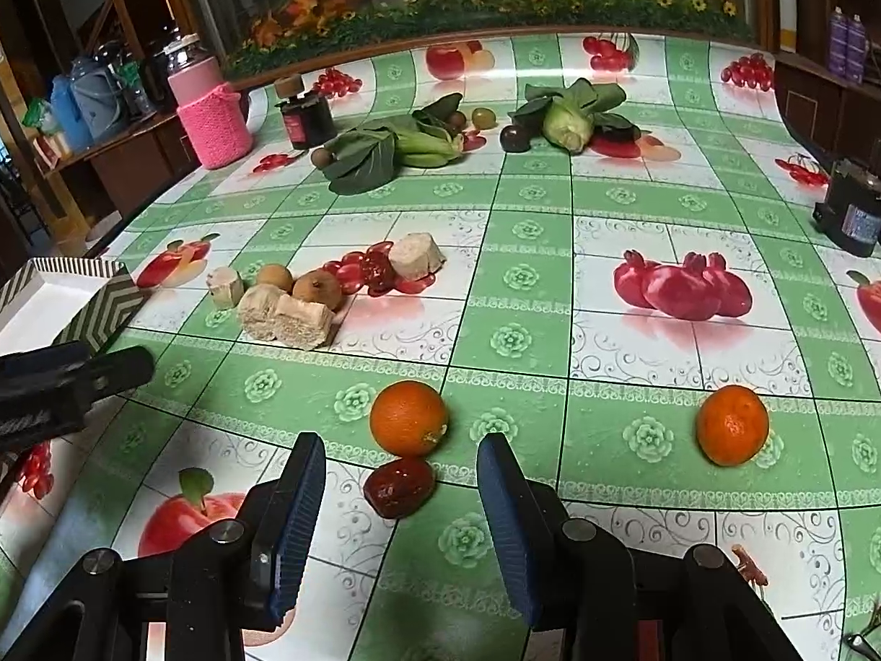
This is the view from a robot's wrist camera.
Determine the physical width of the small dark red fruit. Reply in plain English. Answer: The span of the small dark red fruit from edge to edge is 1.1 in.
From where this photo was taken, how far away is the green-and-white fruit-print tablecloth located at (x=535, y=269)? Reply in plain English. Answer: The scene depth at the green-and-white fruit-print tablecloth is 9.9 in.
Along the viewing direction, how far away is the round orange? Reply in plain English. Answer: Seen from the camera, the round orange lies at a depth of 6.7 in.
